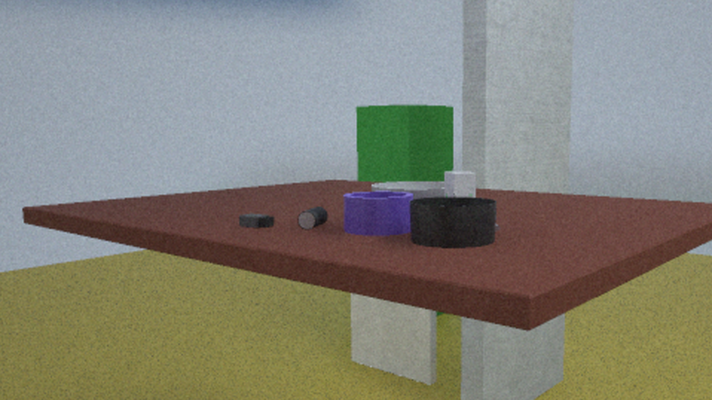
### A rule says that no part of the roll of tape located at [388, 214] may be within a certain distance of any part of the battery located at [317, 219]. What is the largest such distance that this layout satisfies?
approx. 38 mm

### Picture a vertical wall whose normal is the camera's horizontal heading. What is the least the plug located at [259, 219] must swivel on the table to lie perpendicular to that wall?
approx. 52°

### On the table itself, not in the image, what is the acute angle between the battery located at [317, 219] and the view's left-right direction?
approx. 73°

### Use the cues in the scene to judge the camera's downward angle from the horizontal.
approx. 6°

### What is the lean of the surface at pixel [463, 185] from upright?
approx. 0°

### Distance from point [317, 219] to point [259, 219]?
approx. 82 mm

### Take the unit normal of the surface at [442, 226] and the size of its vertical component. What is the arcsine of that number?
approx. 2°

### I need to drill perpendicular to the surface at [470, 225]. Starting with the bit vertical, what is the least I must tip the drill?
approx. 88°

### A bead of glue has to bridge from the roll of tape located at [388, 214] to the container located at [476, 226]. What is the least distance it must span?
approx. 29 mm

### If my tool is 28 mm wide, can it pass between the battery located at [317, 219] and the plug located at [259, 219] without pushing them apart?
yes

